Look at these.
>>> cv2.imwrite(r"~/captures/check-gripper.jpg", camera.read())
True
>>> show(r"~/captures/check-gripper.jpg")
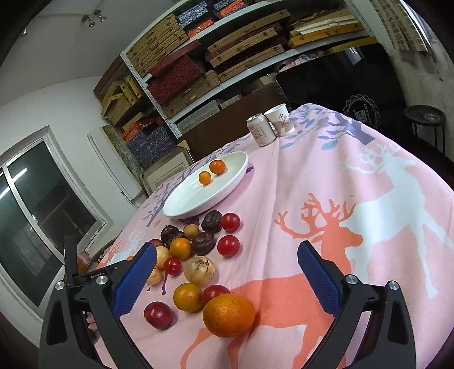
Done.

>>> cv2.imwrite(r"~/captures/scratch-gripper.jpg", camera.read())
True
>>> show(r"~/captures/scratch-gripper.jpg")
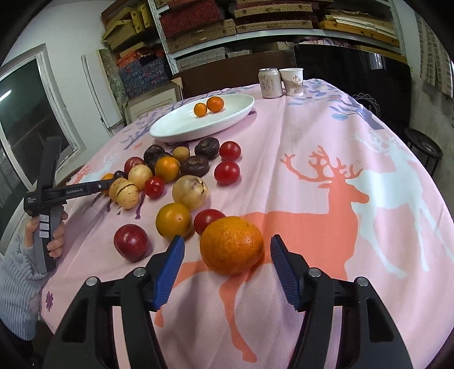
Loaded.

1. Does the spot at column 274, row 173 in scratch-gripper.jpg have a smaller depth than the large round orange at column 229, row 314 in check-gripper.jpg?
No.
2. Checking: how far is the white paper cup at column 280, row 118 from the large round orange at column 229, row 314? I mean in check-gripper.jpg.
Approximately 475 millimeters.
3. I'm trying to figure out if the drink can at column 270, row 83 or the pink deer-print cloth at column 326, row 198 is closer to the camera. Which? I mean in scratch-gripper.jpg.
The pink deer-print cloth.
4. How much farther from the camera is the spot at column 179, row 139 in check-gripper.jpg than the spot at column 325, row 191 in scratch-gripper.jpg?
1229 millimeters.
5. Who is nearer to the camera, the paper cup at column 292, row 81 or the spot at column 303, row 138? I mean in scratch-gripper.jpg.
The spot at column 303, row 138.
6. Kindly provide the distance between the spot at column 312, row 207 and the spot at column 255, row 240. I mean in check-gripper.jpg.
Approximately 85 millimeters.
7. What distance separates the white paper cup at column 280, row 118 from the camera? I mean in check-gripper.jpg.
Approximately 446 millimeters.
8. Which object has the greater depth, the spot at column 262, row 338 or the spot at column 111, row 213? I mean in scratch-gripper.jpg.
The spot at column 111, row 213.
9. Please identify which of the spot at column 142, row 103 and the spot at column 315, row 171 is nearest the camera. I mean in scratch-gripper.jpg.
The spot at column 315, row 171.
